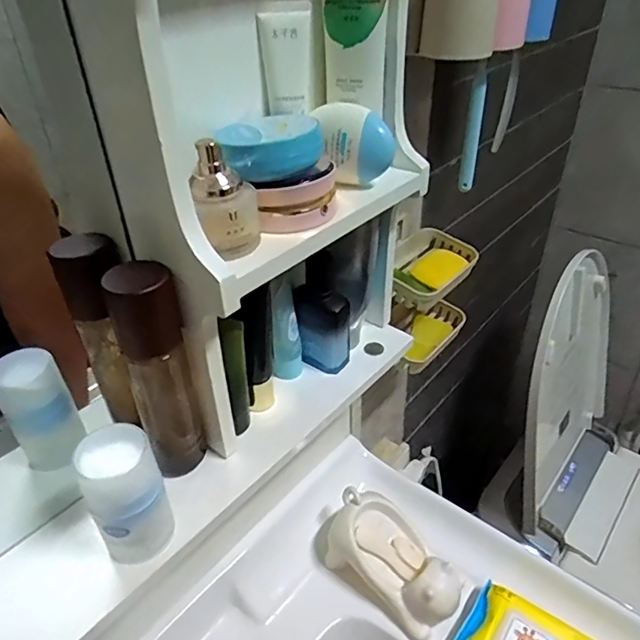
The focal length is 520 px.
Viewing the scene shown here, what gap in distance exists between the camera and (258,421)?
1.525 feet

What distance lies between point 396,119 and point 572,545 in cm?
92.5

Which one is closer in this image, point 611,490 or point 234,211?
point 234,211

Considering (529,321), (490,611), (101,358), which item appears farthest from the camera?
(529,321)

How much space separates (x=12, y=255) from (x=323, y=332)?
0.416 m

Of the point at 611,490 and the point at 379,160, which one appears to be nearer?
the point at 379,160

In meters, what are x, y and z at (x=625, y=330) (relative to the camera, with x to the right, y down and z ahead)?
(0.718, 0.024, 1.227)

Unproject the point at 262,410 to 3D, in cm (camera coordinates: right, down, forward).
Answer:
(-5.2, 8.2, 47.2)

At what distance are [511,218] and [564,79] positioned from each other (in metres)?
0.321

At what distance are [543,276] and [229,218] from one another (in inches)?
42.90

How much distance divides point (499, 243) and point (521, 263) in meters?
0.070

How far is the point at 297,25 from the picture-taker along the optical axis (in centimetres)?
36.3

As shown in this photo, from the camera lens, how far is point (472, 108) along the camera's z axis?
523mm

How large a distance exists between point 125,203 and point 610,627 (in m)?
0.610

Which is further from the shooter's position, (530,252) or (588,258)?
(530,252)

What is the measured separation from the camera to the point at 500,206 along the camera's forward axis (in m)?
1.179

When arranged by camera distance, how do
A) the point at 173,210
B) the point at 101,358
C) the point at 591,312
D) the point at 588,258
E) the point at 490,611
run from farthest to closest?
the point at 591,312, the point at 588,258, the point at 490,611, the point at 101,358, the point at 173,210

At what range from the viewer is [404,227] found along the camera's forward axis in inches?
24.78

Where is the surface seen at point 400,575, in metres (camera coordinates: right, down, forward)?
(0.091, 0.286, 0.585)

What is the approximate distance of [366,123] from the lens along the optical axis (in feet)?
1.287

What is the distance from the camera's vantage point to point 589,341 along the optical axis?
44.13 inches

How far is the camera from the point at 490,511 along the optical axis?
3.615ft

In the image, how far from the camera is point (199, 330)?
0.360 meters
